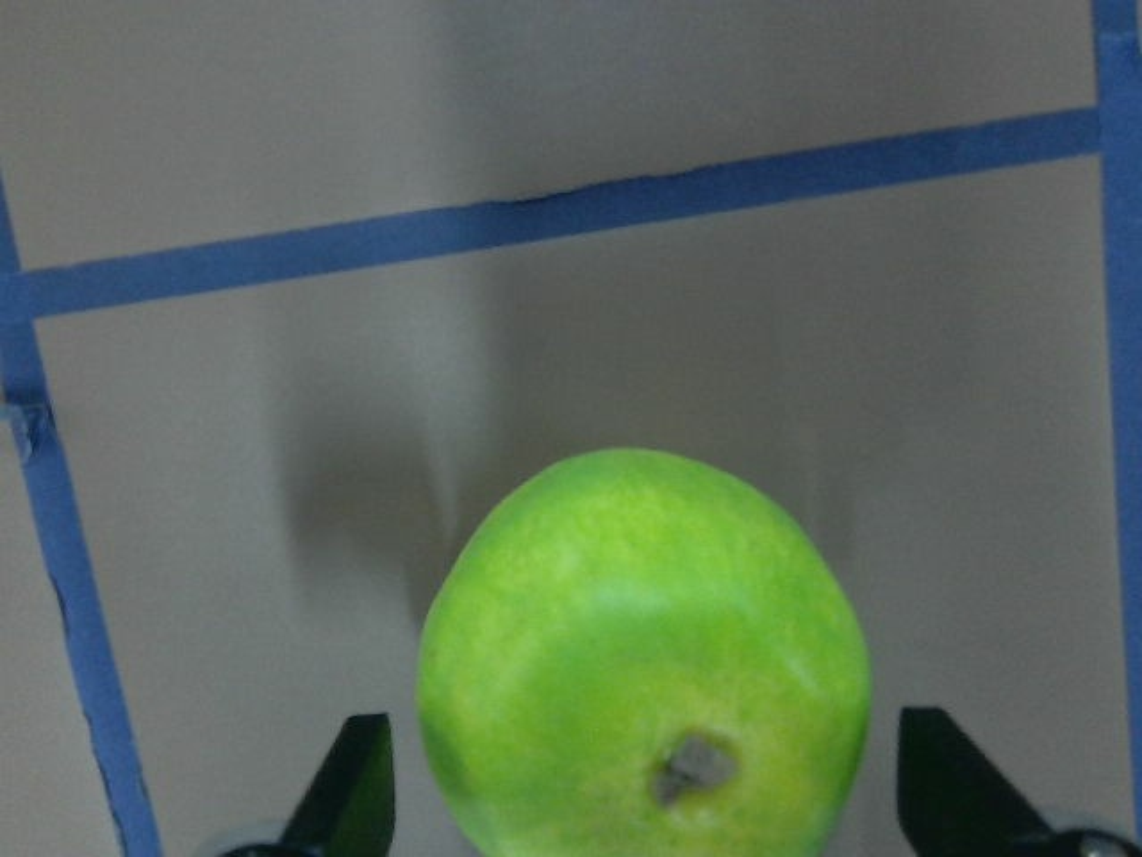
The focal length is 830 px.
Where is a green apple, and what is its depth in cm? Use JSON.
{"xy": [645, 677], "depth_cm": 12.0}
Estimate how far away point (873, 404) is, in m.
0.181
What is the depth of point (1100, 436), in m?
0.184
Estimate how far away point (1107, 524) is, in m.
0.187
